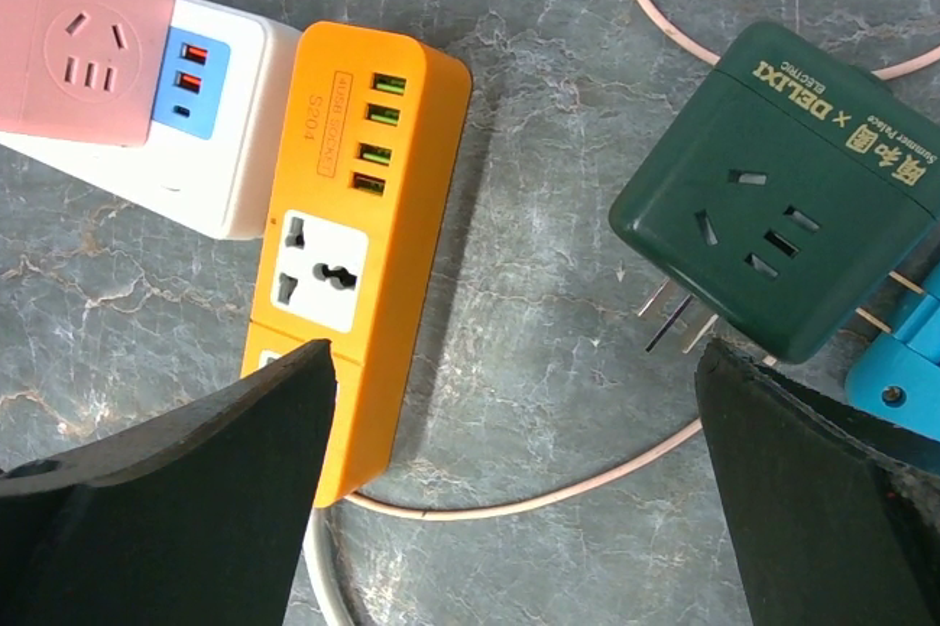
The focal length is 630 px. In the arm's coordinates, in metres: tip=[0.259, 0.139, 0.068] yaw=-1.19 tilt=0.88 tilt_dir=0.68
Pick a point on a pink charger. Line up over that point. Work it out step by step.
Pink charger: pixel (41, 22)
Spot straight below the gripper: (579, 321)
Gap right in the picture ~ -0.144 m
Gap up in the picture ~ 0.090 m
Picture right, in the arm's axes = (cos(yaw), sin(yaw)) = (cos(-1.19), sin(-1.19)) = (0.372, -0.928)
Picture up, in the arm's axes = (-sin(yaw), cos(yaw)) = (0.928, 0.372)
Move = gap right * picture right + gap up * picture up = -0.144 * (0.372, -0.928) + 0.090 * (0.928, 0.372) = (0.030, 0.167) m
Goal = tip + move = (0.259, 0.139) + (0.030, 0.167) = (0.289, 0.306) m
Length of the move = sqrt(0.030**2 + 0.167**2) = 0.170 m
Lined up before the move (within 0.02 m)? 0.170 >= 0.02, so no
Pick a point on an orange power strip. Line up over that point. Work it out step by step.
Orange power strip: pixel (378, 104)
Spot straight below the gripper: (579, 321)
Gap right in the picture ~ -0.057 m
Gap up in the picture ~ 0.068 m
Picture right, in the arm's axes = (cos(yaw), sin(yaw)) = (cos(-1.19), sin(-1.19)) = (0.372, -0.928)
Picture up, in the arm's axes = (-sin(yaw), cos(yaw)) = (0.928, 0.372)
Move = gap right * picture right + gap up * picture up = -0.057 * (0.372, -0.928) + 0.068 * (0.928, 0.372) = (0.042, 0.078) m
Goal = tip + move = (0.259, 0.139) + (0.042, 0.078) = (0.301, 0.217) m
Length of the move = sqrt(0.042**2 + 0.078**2) = 0.089 m
Lined up before the move (within 0.02 m)? 0.089 >= 0.02, so no
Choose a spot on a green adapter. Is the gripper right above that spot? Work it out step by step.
Green adapter: pixel (799, 178)
Spot straight below the gripper: (579, 321)
Gap right in the picture ~ 0.062 m
Gap up in the picture ~ 0.039 m
Picture right, in the arm's axes = (cos(yaw), sin(yaw)) = (cos(-1.19), sin(-1.19)) = (0.372, -0.928)
Picture up, in the arm's axes = (-sin(yaw), cos(yaw)) = (0.928, 0.372)
Move = gap right * picture right + gap up * picture up = 0.062 * (0.372, -0.928) + 0.039 * (0.928, 0.372) = (0.059, -0.043) m
Goal = tip + move = (0.259, 0.139) + (0.059, -0.043) = (0.318, 0.096) m
Length of the move = sqrt(0.059**2 + (-0.043)**2) = 0.073 m
Lined up (within 0.02 m)? 0.073 >= 0.02, so no
